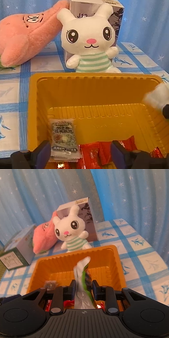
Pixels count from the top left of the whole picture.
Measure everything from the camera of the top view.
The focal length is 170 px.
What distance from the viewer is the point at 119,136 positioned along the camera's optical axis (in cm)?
29.4

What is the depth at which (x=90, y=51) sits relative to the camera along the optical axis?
0.35 m

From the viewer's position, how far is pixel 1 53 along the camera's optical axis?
363 millimetres

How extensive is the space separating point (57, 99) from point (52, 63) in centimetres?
17.4

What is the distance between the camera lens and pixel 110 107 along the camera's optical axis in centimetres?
34.8

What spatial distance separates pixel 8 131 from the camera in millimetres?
269

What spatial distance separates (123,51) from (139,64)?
0.09m

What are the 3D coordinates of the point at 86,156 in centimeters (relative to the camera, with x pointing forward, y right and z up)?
(22.7, 0.3, -10.3)

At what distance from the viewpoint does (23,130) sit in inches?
10.89

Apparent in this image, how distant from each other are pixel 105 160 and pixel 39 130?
108 mm

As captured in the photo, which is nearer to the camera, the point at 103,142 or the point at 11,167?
the point at 11,167

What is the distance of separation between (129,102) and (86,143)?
14.2 cm

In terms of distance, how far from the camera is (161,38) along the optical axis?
661mm

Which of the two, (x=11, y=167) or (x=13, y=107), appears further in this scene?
(x=13, y=107)

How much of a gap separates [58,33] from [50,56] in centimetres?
9.5

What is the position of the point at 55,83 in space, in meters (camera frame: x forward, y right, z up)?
(0.300, -0.051, 0.003)

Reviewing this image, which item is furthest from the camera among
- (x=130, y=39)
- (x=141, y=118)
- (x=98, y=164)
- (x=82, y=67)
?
(x=130, y=39)

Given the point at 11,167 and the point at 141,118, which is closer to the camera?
the point at 11,167

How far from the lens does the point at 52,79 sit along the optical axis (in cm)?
29.5

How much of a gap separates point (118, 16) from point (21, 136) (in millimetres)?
351

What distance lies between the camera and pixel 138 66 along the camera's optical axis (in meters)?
0.52

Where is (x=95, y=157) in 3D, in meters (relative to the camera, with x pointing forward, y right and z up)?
(0.227, 0.017, -0.106)

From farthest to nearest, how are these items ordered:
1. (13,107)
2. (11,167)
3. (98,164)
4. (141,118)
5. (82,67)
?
(82,67)
(141,118)
(13,107)
(98,164)
(11,167)
